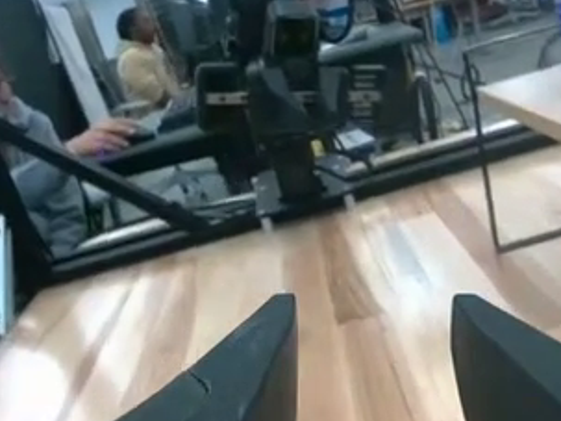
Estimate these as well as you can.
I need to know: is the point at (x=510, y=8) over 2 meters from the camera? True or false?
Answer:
true
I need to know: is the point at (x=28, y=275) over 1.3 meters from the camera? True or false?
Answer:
false
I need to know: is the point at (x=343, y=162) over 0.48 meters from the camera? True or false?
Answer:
true
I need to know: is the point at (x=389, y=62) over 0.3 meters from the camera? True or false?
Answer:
true
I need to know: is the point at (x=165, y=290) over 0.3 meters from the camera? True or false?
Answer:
true
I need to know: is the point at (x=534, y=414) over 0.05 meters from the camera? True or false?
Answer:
true
